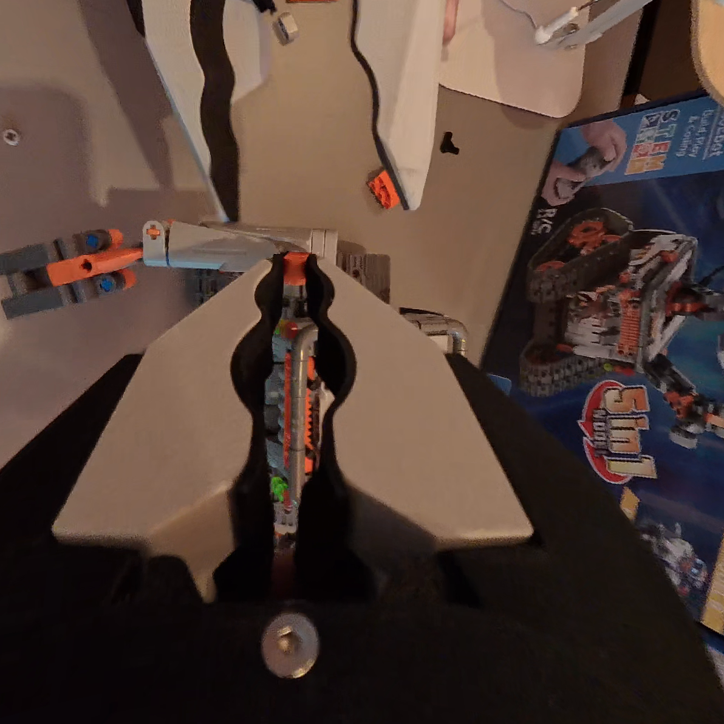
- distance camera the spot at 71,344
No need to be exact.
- 26 centimeters.
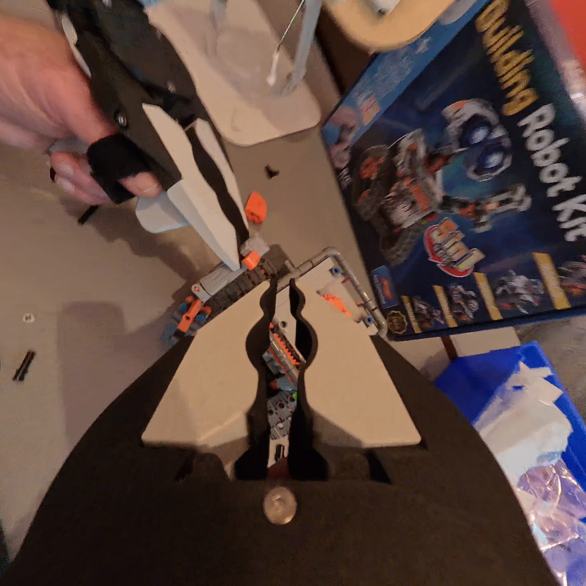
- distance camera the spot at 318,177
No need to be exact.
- 40 centimeters.
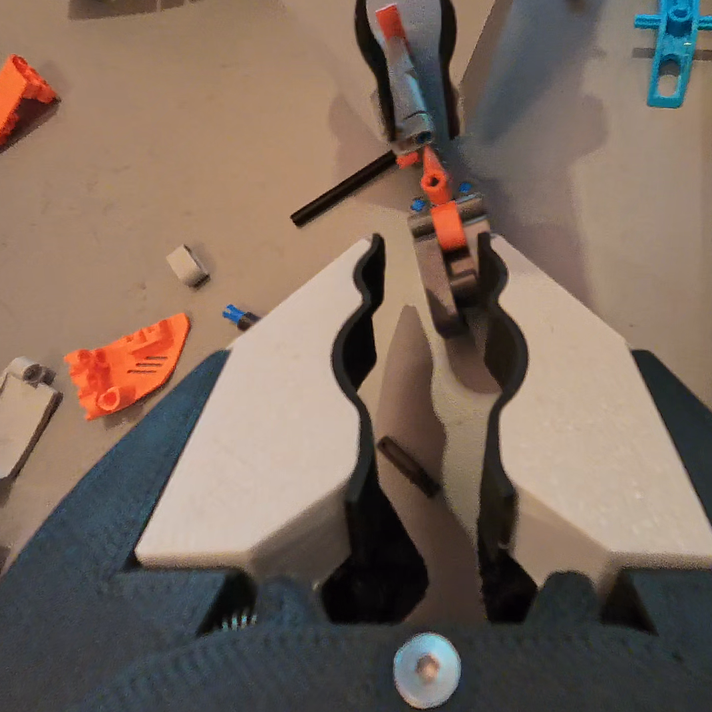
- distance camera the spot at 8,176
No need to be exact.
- 24 centimeters.
